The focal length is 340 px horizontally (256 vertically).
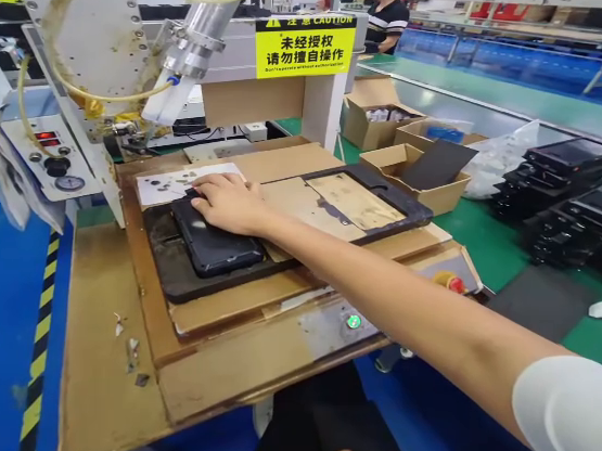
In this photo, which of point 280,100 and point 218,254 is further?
point 280,100

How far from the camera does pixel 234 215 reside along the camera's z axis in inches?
16.74

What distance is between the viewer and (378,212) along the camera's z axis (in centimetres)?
54.7

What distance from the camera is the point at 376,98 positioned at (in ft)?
3.246

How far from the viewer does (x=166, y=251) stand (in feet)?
1.470

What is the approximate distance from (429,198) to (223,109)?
50.1 cm

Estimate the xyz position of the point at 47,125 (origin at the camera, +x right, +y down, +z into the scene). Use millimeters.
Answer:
(-396, -203, 471)

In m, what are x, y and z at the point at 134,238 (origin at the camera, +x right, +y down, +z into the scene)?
(-0.268, 0.027, 0.547)

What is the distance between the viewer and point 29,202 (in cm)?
55.8

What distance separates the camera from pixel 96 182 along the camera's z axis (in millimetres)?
607

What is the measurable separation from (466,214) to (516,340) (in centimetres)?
61.0

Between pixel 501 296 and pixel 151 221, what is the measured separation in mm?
593

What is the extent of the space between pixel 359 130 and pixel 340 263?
2.448 ft

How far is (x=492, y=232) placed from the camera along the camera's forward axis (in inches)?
30.57

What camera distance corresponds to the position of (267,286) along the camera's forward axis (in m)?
0.444

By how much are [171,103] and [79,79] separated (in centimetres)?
11.4

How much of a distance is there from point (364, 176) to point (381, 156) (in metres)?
0.204

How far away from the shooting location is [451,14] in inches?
252.46

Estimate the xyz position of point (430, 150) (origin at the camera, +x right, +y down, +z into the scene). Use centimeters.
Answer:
(29.5, -22.8, 76.8)
